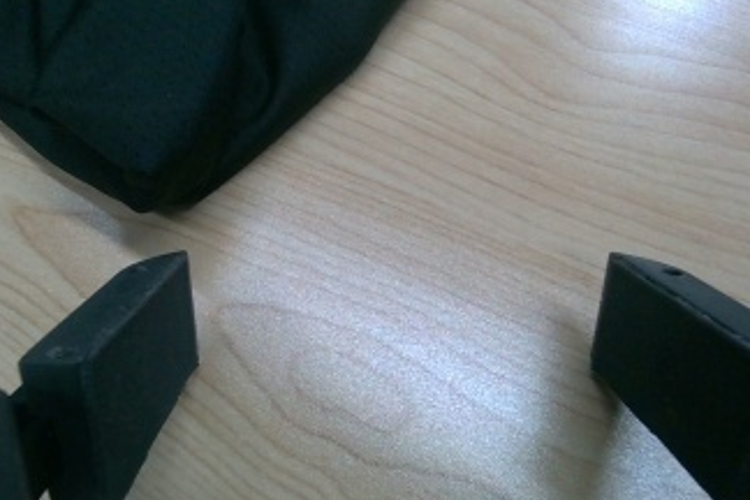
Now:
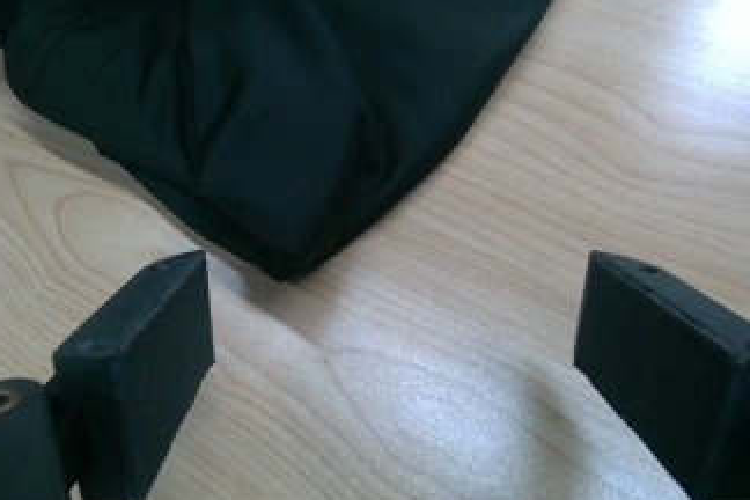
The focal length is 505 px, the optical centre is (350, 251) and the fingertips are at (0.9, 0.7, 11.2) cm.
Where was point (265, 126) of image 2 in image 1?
[120, 28]
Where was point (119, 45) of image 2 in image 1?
out of view
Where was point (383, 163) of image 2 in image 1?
[265, 82]
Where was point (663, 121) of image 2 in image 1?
[588, 39]
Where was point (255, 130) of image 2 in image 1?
[108, 33]
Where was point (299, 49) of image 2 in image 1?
out of view
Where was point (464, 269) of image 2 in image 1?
[371, 207]
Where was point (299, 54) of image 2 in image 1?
out of view
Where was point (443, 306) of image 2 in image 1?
[348, 250]
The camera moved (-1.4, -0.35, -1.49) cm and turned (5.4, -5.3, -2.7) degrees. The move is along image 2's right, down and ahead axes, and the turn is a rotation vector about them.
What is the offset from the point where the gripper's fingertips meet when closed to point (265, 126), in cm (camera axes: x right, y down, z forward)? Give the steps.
In image 1: (120, 28)
Lens distortion: small
Without the rotation = (120, 28) rotated by (-5.4, 5.3, 2.7) degrees = (190, 81)
Disparity in x = 190 - 265 = -75 px
Pixels from centre = 190 - 350 = -160 px
Depth = (focal length × move right - pixels from centre × move ahead) / disparity = (505 × (-1.4) - (-160) × (-1.49)) / (-75) = (-707 - 238.4) / (-75) = -945.4 / (-75) = 12.6 cm
Right of the camera = (x - centre x) × depth / focal length = (265 - 350) × 12.6 / 505 = -2.1 cm
Down from the camera = (y - centre y) × depth / focal length = (126 - 251) × 12.6 / 505 = -3.1 cm
From the fingertips = (right, down, depth) - fingertips = (-2.1, -3.1, 12.6) - (0.9, 0.7, 11.2) = (-3.0, -3.8, 1.4) cm
Would closing now pinch that exact spot? no
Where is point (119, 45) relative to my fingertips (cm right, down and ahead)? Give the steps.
In image 1: out of view, so can't triangulate
Depth by eye ≈ 16.8 cm
Right of the camera = (x - centre x) × depth / focal length = (119 - 350) × 16.8 / 505 = -7.7 cm
Down from the camera = (y - centre y) × depth / focal length = (45 - 251) × 16.8 / 505 = -6.9 cm
From the fingertips = (right, down, depth) - fingertips = (-7.7, -6.9, 16.8) - (0.9, 0.7, 11.2) = (-8.6, -7.6, 5.6) cm
Would closing now pinch that exact spot? no
